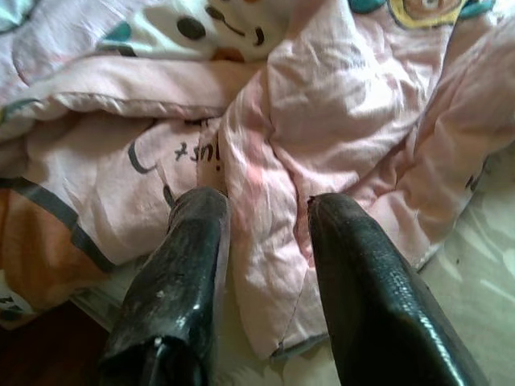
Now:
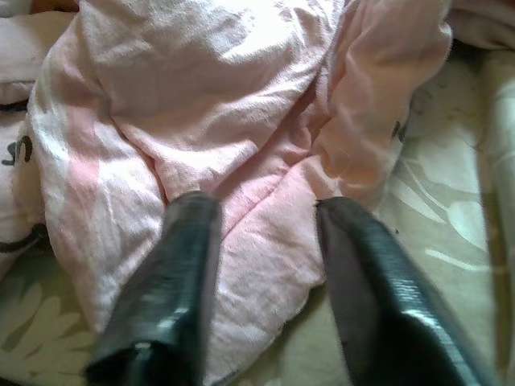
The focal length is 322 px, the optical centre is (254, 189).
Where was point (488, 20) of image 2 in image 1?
out of view
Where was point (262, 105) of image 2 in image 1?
[369, 148]
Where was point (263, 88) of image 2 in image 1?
[371, 136]
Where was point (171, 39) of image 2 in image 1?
[322, 96]
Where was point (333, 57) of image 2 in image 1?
[423, 119]
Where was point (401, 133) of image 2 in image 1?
[473, 185]
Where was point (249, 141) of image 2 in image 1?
[355, 172]
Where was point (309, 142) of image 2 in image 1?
[394, 180]
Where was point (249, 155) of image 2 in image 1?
[353, 182]
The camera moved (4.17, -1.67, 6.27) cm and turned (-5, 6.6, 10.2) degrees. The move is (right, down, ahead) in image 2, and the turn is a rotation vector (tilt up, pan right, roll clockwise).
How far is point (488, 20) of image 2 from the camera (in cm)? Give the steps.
Same point in image 1: out of view, so can't triangulate
Estimated depth ≈ 21.0 cm
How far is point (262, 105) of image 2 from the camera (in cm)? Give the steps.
Same point in image 1: (369, 148)
Lens distortion: small
With the camera's turn undone = (369, 148) rotated by (5, -6.6, -10.2) degrees = (319, 105)
Shift in x = 319 − 262 = 57 px
Pixels from centre = 319 − 254 = 65 px
Depth = (focal length × move right − pixels from centre × move ahead) / shift = (322 × 4.17 − 65 × 6.27) / 57 = (1342.74 − 407.55) / 57 = 935.19 / 57 = 16.4 cm
